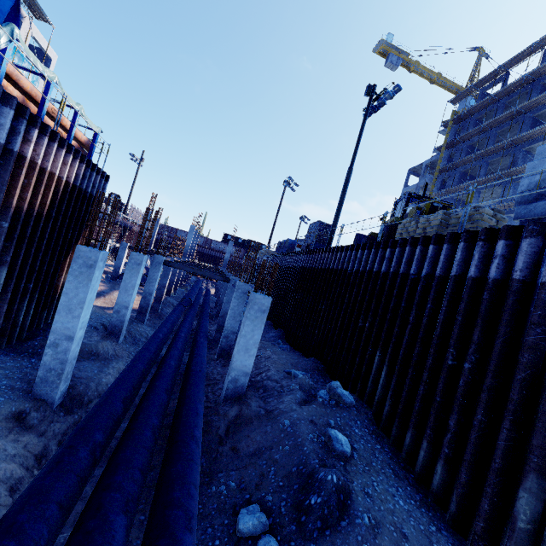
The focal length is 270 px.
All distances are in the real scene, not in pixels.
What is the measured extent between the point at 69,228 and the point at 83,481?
10343 millimetres

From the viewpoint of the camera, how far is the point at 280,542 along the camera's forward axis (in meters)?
4.76

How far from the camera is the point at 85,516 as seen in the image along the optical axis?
3.40 metres

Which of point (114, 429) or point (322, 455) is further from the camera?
point (322, 455)

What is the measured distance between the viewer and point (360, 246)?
12.0 m

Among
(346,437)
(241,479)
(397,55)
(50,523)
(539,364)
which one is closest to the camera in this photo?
(50,523)

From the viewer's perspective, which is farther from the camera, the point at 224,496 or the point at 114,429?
the point at 224,496

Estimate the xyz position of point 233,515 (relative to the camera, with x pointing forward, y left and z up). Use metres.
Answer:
(5.30, 0.77, -4.72)

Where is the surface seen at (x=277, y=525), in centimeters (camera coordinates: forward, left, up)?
(500, -9, -464)

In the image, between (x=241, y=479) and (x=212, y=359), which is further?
(x=212, y=359)

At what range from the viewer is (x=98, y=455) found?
4500 mm

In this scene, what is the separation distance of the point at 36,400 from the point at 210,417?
4.55 metres

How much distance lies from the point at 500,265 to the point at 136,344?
51.4 ft

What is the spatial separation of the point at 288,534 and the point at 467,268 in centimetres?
694

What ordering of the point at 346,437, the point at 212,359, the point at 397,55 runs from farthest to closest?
the point at 397,55 → the point at 212,359 → the point at 346,437

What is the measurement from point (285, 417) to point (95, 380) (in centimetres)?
641

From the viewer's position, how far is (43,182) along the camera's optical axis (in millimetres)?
8852

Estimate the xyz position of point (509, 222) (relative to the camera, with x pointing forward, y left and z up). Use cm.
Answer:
(3203, -2778, 596)

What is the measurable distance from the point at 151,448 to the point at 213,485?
210 centimetres

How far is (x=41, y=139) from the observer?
27.2 ft

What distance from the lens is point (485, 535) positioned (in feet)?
16.1

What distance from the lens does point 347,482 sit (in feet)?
18.0

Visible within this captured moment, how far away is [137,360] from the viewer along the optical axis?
8.02 m
